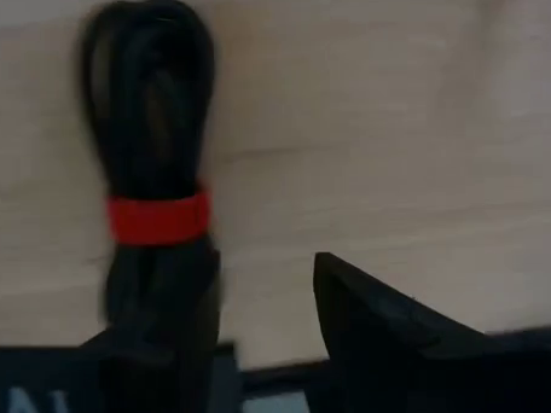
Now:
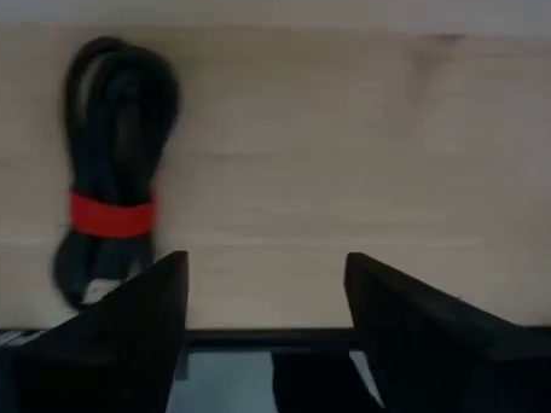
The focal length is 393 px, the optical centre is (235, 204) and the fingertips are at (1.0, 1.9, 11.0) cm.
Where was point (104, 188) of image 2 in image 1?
[147, 186]
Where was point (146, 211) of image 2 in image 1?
[198, 210]
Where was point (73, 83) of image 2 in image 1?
[87, 60]
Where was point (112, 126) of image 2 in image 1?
[140, 106]
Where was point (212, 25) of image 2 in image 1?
out of view
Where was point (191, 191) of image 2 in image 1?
[239, 199]
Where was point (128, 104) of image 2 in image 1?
[154, 74]
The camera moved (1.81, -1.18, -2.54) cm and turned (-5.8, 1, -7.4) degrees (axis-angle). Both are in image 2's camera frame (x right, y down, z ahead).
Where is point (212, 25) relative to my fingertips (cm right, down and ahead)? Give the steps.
Match in image 1: out of view, so can't triangulate
Estimated depth ~ 14.3 cm
Right of the camera = (x - centre x) * depth / focal length = (212 - 235) * 14.3 / 393 = -0.8 cm
Down from the camera = (y - centre y) * depth / focal length = (25 - 204) * 14.3 / 393 = -6.5 cm
From the fingertips = (right, down, depth) - fingertips = (-0.8, -6.5, 14.3) - (1.0, 1.9, 11.0) = (-1.8, -8.4, 3.3) cm
Would the fingertips close on that exact spot? no
